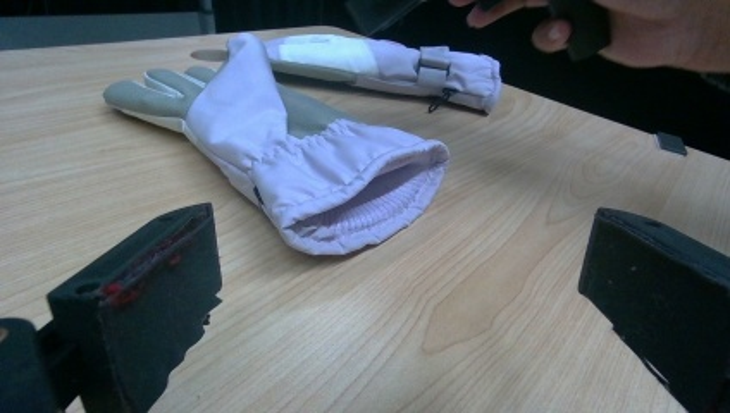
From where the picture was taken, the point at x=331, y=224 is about 0.178 metres away.
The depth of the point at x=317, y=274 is 0.173 metres.
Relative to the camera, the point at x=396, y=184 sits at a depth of 0.211 metres.
